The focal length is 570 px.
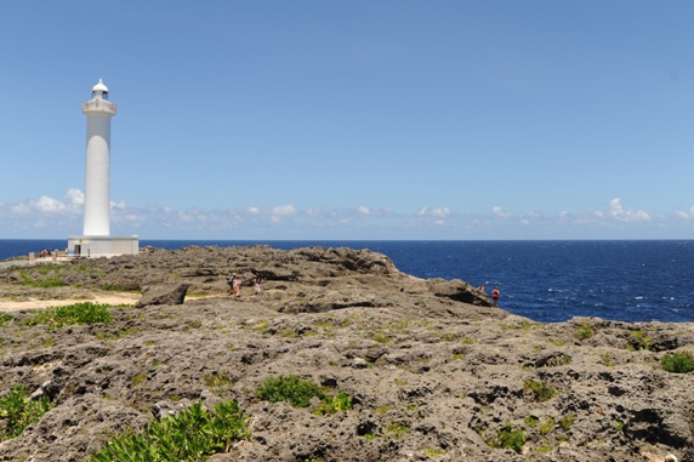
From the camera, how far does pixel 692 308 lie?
226ft

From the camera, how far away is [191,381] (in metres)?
13.9

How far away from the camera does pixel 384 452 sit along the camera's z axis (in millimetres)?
9817

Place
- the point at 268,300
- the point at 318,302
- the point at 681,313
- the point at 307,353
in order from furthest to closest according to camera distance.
the point at 681,313 > the point at 268,300 > the point at 318,302 > the point at 307,353

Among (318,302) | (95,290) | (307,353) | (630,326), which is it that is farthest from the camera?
(95,290)

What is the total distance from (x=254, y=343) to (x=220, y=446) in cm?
628

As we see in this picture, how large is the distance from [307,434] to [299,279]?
32773 millimetres

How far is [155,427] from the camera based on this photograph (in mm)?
10315

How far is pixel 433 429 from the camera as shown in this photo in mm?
10077

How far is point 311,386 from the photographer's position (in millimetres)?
12469

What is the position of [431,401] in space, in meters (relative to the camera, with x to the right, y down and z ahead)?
(1.68, 3.42, 11.50)

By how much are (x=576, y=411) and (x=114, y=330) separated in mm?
15698

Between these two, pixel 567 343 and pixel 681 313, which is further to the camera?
pixel 681 313

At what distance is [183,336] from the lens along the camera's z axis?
1757 centimetres

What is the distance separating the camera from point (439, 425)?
10162 millimetres

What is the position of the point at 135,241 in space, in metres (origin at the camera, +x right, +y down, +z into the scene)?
(-23.85, 1.24, 63.39)

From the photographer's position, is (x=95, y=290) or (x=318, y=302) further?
(x=95, y=290)

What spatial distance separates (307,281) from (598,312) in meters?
41.2

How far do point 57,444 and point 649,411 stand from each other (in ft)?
36.4

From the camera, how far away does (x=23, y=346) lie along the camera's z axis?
1899 centimetres

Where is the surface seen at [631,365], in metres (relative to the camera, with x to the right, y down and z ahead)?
(6.20, 2.93, 12.56)

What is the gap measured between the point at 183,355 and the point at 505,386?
8.41 m

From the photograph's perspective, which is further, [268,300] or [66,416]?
[268,300]
